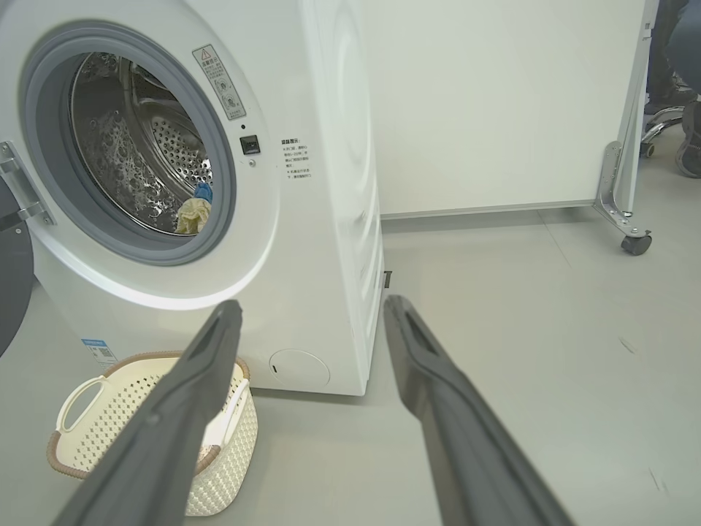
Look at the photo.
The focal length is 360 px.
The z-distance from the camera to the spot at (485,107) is 933 millimeters.
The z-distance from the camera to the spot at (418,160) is 1018 millimeters.
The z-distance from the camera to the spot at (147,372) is 611 millimeters.
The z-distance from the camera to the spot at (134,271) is 562 millimeters.
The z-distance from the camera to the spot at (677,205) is 1085 millimeters.
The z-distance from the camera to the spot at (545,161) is 993 millimeters.
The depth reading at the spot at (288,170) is 409 millimeters.
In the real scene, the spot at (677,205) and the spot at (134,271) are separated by 1397 millimeters, point to point.
